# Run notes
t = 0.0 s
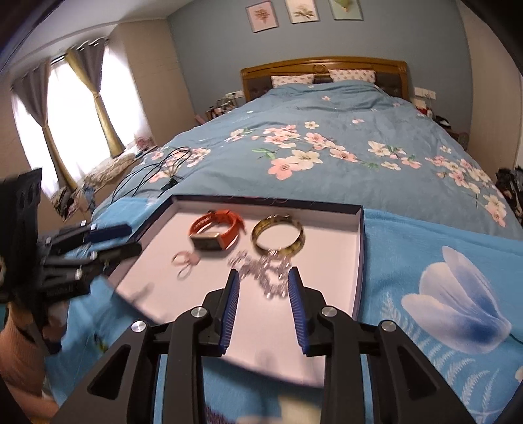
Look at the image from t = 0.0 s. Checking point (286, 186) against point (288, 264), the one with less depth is point (288, 264).
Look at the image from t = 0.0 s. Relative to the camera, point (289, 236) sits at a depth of 23.5 cm.
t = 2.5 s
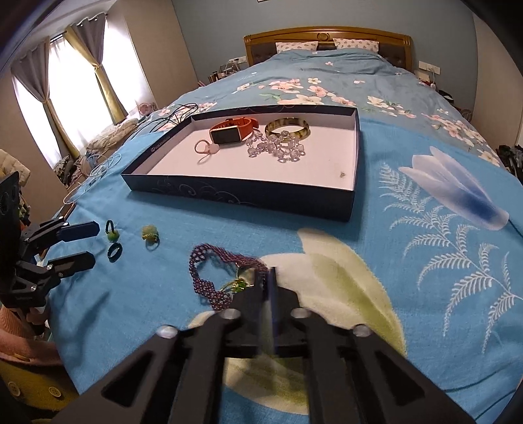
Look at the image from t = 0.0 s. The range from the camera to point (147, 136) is 206.3 cm.
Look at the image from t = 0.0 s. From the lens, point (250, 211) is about 26.9 cm away.
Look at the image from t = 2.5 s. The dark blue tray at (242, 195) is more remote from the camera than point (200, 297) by 3.7 cm.
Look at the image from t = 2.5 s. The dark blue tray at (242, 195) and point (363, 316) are 13.0 cm apart.
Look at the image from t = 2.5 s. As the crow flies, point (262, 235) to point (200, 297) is 6.7 cm.
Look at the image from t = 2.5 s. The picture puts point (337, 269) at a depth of 12.5 cm.
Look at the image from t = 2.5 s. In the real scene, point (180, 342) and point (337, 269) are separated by 10.3 cm, point to point.
